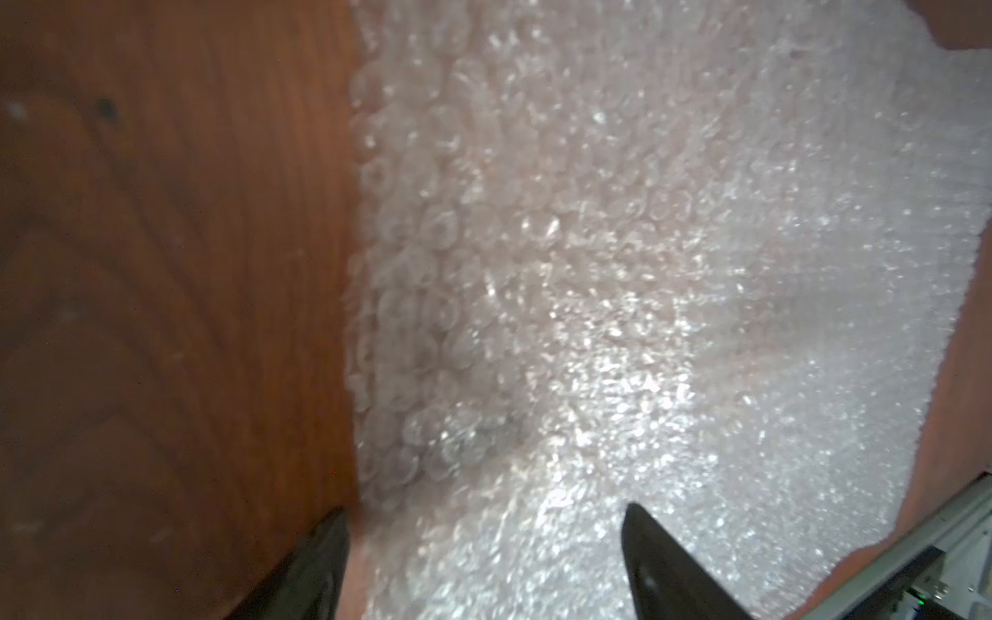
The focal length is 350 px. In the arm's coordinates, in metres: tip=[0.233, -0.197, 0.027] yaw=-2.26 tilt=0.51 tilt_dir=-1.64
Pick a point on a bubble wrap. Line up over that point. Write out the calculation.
Bubble wrap: pixel (673, 212)
Going straight down, the gripper lands at: (475, 487)
Error right in the image ≈ 0.064 m
Error up in the image ≈ 0.076 m
Image right, in the arm's axes = (cos(yaw), sin(yaw)) = (cos(-2.26), sin(-2.26)) = (-0.636, -0.772)
Image up, in the arm's axes = (-sin(yaw), cos(yaw)) = (0.772, -0.636)
Move = error right × image right + error up × image up = 0.064 × (-0.636, -0.772) + 0.076 × (0.772, -0.636) = (0.018, -0.098) m
Target = tip + move = (0.233, -0.197) + (0.018, -0.098) = (0.251, -0.295) m
Length of the move = √(0.018² + (-0.098)²) = 0.100 m
Lined up before the move (within 0.02 m)? 0.100 ≥ 0.02, so no
